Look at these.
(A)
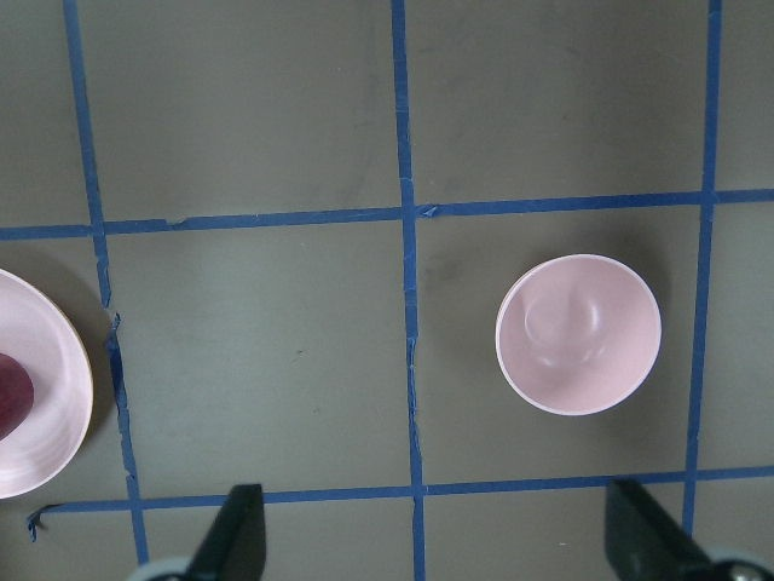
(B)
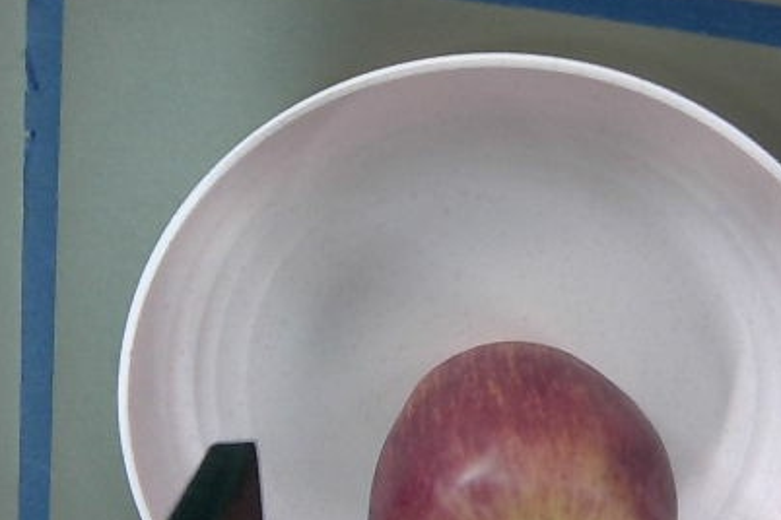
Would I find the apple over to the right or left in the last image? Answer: right
